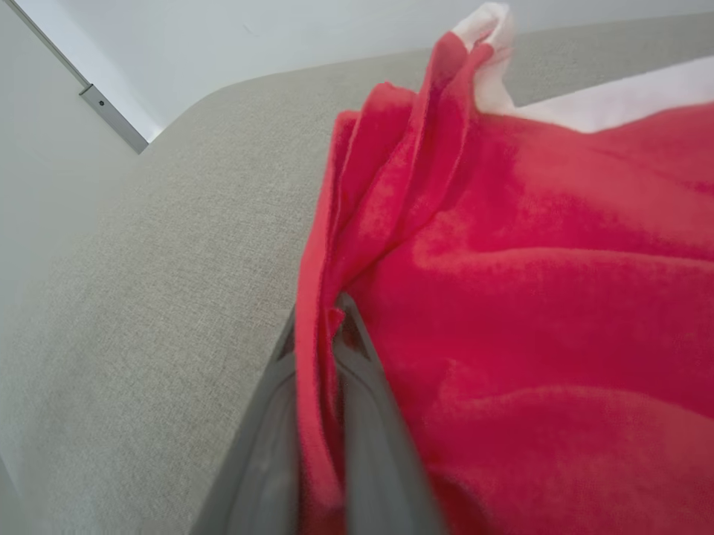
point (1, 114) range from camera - 82 cm
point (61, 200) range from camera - 94 cm
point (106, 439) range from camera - 21 cm
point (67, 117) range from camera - 93 cm
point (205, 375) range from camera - 20 cm
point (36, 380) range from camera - 28 cm
